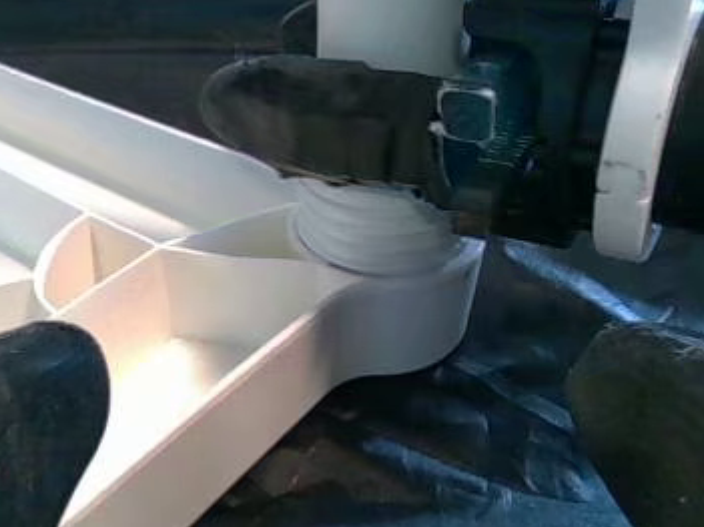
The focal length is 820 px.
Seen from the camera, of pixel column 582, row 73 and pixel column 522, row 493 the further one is pixel column 522, row 493.
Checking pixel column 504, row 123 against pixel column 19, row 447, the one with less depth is pixel column 19, row 447.
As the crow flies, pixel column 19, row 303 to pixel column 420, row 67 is 11.7 cm.
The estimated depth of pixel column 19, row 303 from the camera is 20.7 cm.
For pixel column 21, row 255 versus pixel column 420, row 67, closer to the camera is pixel column 420, row 67.
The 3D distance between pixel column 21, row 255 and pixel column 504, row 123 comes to 16.0 cm.
